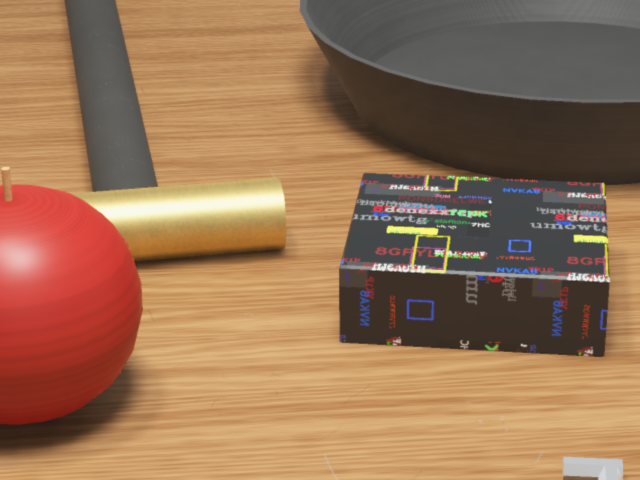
Looking through the camera, point (57, 217) is about 529 mm away.
Looking through the camera, the box @ (476, 265) is about 585 mm away.
Looking through the camera, point (66, 360) is about 521 mm away.
Looking through the camera, point (446, 106) is about 697 mm away.
